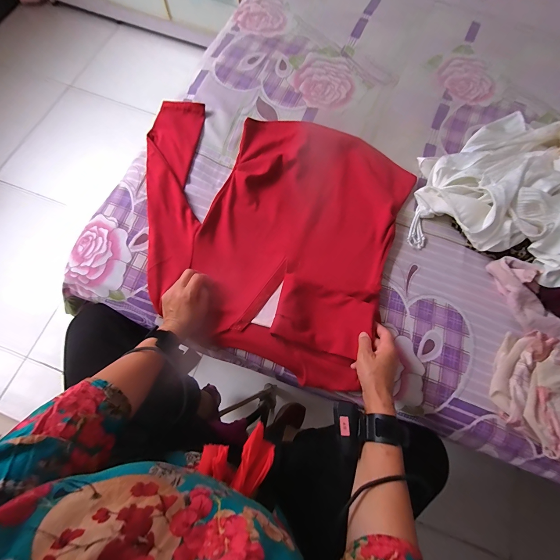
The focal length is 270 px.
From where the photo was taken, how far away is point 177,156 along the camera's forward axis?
601mm

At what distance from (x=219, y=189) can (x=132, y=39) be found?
160.9 centimetres

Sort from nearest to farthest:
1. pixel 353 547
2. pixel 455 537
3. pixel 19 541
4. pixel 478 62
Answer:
pixel 19 541 < pixel 353 547 < pixel 478 62 < pixel 455 537

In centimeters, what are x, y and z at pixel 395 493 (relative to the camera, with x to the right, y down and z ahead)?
(13.8, 25.6, 31.9)

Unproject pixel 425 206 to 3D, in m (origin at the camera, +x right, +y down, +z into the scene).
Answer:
(0.315, -0.159, 0.576)

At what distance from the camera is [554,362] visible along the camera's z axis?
482mm

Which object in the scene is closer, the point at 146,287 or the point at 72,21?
the point at 146,287

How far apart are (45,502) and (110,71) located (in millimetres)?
1988

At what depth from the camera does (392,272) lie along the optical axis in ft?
1.822

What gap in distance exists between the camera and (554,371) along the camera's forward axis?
0.480 meters

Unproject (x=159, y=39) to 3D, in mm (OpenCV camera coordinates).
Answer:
(-683, -1359, 1502)

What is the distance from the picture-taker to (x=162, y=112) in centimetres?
62.8

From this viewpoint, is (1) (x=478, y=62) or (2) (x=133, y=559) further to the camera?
(1) (x=478, y=62)

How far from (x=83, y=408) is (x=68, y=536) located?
0.499 feet

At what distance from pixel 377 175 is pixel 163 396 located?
617 millimetres

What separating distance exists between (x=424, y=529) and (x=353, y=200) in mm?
1520

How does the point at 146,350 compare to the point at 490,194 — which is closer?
the point at 146,350

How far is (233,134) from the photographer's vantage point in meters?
0.635

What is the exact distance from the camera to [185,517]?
0.233 metres

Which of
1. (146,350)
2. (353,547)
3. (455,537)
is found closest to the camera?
(353,547)

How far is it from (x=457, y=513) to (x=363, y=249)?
1345 millimetres

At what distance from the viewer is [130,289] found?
0.517m

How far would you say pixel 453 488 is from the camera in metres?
1.203
